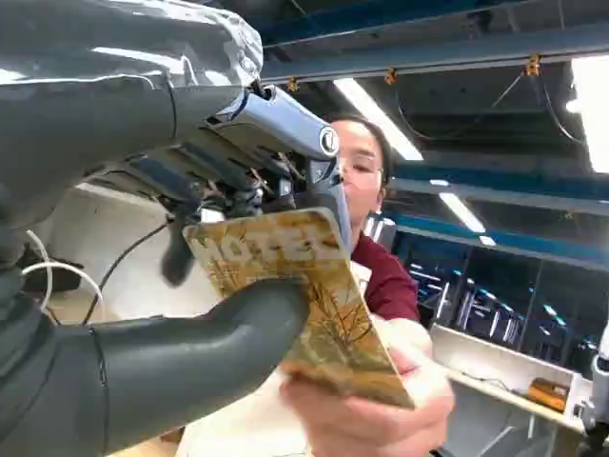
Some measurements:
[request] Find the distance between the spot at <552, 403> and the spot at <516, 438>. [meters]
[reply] About 0.33m.
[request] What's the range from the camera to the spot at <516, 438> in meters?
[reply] 2.07m from the camera.
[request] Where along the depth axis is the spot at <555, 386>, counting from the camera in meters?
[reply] Maybe 2.27m.
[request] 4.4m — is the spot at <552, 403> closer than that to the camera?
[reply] Yes
